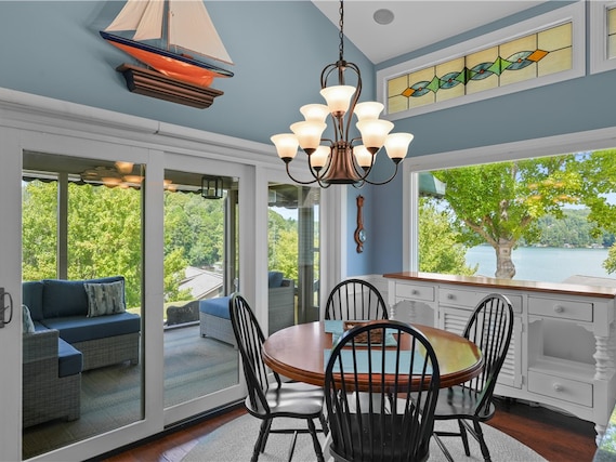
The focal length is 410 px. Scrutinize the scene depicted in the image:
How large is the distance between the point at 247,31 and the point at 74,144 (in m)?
1.65

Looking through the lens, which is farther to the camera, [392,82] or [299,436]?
[392,82]

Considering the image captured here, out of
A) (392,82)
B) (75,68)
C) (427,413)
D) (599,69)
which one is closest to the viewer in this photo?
(427,413)

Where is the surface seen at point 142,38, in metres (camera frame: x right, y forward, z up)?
(-1.00, 2.46, 1.16)

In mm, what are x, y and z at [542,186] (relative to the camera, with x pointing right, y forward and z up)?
(1973, 3408, 373)

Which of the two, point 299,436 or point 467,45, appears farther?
point 467,45

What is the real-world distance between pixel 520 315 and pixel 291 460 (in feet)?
6.22

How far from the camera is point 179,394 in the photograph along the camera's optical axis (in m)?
2.95

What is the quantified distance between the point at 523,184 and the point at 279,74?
2308mm

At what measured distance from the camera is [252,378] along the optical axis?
2.01 metres

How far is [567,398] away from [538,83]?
2371 mm

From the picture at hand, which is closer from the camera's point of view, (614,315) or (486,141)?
(614,315)

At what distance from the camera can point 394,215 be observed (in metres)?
4.26

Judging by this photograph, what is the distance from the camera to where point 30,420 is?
226 cm

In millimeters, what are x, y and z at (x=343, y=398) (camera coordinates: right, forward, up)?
(152, 1730, -712)

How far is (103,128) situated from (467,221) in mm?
3113

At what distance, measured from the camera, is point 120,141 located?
256 centimetres

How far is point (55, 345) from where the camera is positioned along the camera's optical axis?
2.35 metres

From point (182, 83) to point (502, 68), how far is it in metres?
2.65

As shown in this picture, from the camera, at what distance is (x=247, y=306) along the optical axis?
95.3 inches

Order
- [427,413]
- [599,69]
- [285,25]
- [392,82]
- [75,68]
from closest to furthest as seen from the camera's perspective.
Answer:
[427,413] → [75,68] → [599,69] → [285,25] → [392,82]

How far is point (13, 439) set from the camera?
2159mm

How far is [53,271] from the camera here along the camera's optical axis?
7.67 feet
